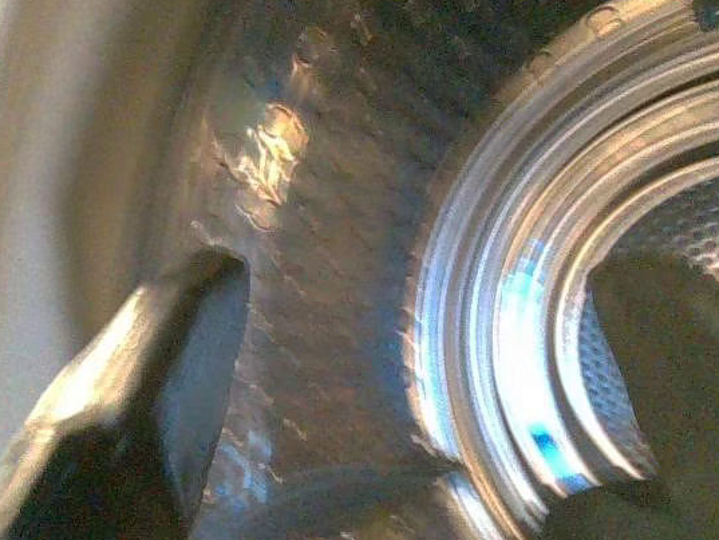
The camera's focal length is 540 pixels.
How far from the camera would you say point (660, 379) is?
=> Somewhere near 8.0 cm.
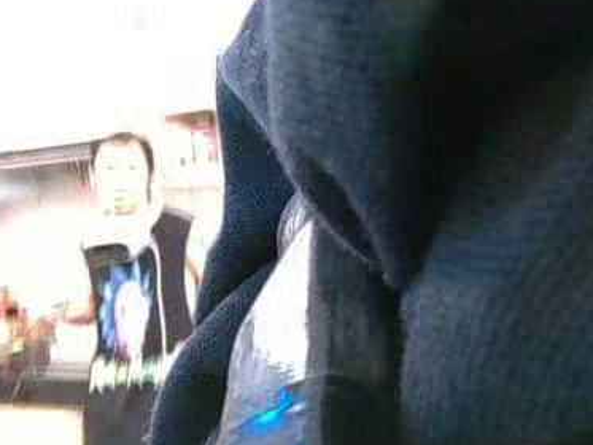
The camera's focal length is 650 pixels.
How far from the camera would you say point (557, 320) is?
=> Somewhere near 5.1 cm.
